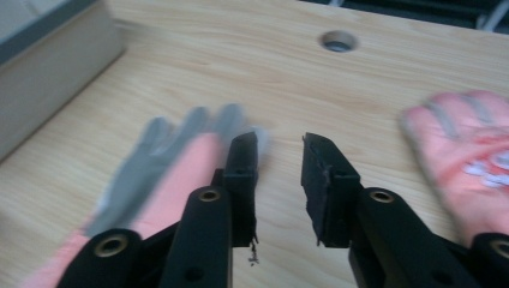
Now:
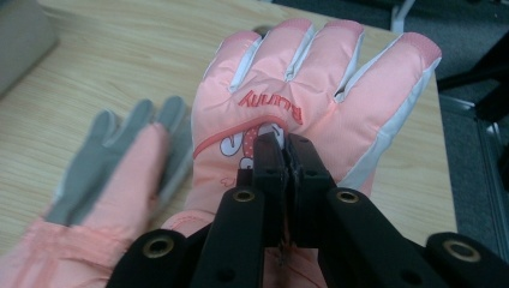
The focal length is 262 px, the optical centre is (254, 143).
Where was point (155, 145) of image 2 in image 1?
[205, 158]
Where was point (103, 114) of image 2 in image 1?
[155, 121]
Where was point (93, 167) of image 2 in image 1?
[138, 177]
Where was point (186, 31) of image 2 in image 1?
[248, 38]
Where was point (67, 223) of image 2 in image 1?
hidden
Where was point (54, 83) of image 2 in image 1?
[116, 89]
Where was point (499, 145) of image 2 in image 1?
out of view
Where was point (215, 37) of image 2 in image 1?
[279, 44]
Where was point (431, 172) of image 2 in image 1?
out of view
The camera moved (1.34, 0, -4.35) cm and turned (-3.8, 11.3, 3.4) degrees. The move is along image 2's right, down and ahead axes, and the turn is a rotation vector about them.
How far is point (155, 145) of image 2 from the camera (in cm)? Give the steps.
In image 1: (205, 158)
Lens distortion: small
Corrected for the turn = (205, 158) rotated by (3.8, -11.3, -3.4) degrees = (149, 146)
Disparity in x = 149 − 155 = -6 px, too small to triangulate
Estimated depth ≈ 21.9 cm
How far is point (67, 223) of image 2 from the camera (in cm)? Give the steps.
In image 1: hidden, so can't triangulate
Estimated depth ≈ 19.9 cm
